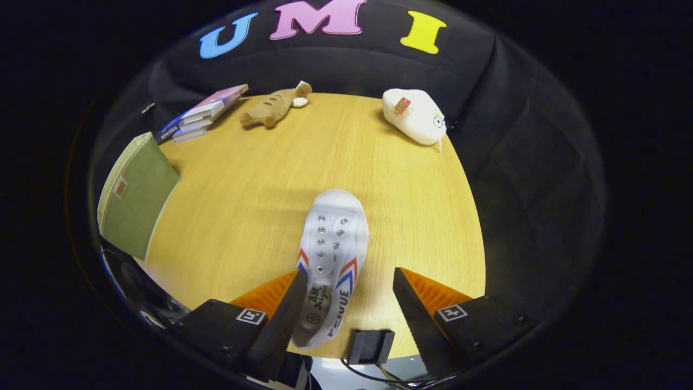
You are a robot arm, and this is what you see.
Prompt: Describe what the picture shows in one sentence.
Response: A gripper with two fingers reaches over a wooden table holding a shoe, soft toys, books and a green object, with colourful letters on a dark backdrop behind.

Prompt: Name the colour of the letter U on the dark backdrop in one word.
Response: Blue

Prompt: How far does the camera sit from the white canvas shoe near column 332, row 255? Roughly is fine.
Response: 189 mm

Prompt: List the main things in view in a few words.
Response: Shoe, two plush toys, books, green object, letters, table, gripper

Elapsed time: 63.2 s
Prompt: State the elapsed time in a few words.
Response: 63.2 s

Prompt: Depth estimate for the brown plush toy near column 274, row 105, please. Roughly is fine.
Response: 379 mm

